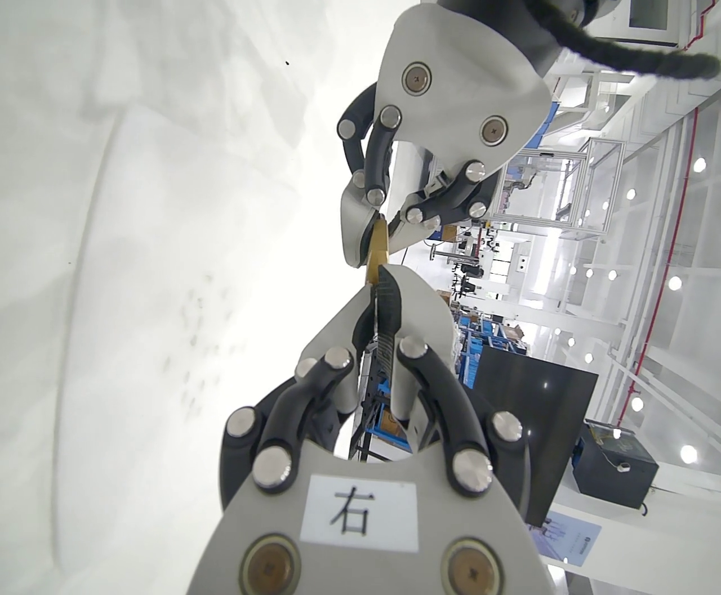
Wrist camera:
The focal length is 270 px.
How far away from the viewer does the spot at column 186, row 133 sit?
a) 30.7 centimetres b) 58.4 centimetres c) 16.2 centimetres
c) 16.2 centimetres
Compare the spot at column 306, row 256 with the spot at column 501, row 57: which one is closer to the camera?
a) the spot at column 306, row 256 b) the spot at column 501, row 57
b) the spot at column 501, row 57
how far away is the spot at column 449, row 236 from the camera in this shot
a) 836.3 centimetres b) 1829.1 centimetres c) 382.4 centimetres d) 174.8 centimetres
c) 382.4 centimetres
